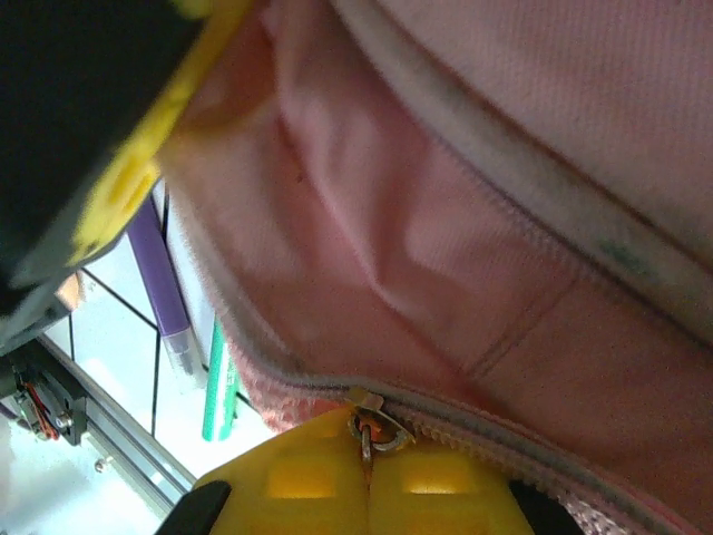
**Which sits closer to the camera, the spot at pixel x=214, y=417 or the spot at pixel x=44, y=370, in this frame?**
the spot at pixel x=214, y=417

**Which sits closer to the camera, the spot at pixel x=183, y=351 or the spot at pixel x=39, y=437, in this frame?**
the spot at pixel x=183, y=351

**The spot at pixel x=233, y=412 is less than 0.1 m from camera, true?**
nope

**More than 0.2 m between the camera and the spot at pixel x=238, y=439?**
yep

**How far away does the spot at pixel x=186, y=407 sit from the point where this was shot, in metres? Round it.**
0.27 m

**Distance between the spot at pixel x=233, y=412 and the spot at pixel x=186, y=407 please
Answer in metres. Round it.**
0.05 m

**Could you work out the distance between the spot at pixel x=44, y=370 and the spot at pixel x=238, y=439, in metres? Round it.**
0.22 m

